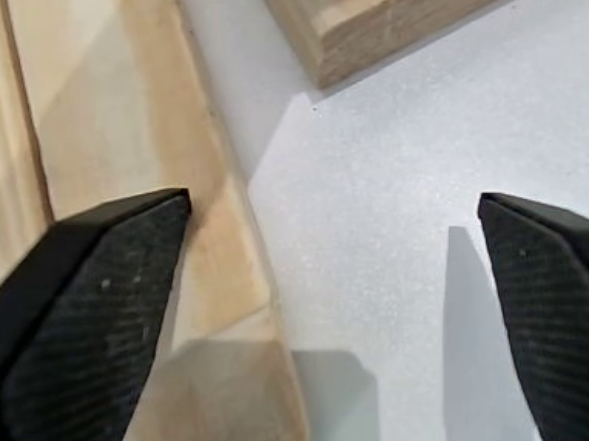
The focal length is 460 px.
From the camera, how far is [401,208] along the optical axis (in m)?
0.109

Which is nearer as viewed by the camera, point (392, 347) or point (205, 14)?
point (392, 347)

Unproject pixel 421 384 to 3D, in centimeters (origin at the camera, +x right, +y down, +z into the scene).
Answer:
(2.8, 3.6, 10.3)

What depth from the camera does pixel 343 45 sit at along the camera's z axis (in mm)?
100

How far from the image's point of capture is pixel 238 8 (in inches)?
4.89

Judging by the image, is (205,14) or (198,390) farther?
(205,14)

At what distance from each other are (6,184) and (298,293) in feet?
0.230

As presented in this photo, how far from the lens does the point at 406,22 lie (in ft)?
0.341

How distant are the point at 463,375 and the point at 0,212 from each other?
0.357 ft

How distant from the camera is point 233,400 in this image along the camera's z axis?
0.099m

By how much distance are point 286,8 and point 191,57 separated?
0.025 metres

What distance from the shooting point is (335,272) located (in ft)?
0.358

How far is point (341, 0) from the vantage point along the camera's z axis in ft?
0.305

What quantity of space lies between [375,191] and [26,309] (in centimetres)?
7.4

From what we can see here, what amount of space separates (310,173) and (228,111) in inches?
1.06

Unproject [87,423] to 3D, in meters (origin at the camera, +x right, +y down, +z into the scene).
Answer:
(-0.028, 0.028, 0.070)

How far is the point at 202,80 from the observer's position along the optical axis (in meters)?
0.111

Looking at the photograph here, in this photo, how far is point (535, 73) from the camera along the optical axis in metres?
0.109

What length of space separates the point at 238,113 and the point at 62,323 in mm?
70

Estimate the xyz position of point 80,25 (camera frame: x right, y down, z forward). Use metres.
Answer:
(-0.051, -0.047, 0.114)
